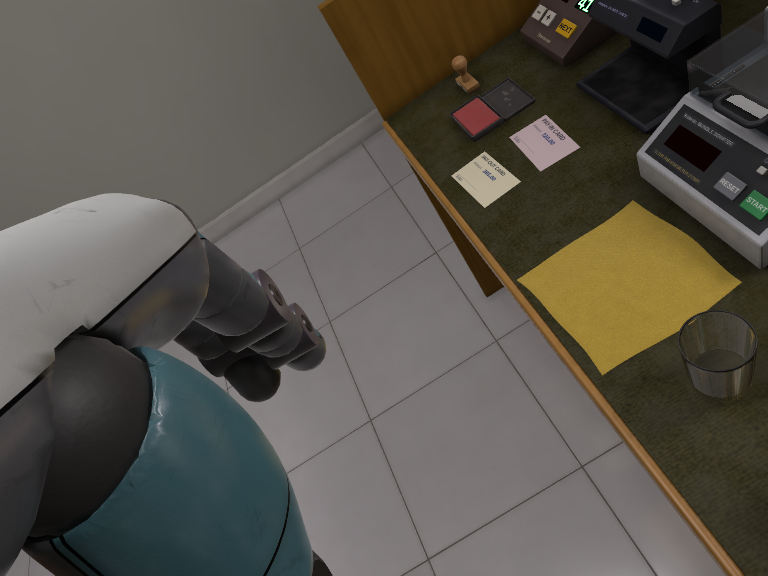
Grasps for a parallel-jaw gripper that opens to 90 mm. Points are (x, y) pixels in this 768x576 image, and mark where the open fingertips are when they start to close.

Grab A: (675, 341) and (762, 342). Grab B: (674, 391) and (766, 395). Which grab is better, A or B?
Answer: A

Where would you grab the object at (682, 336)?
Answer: [[679, 377], [762, 375]]

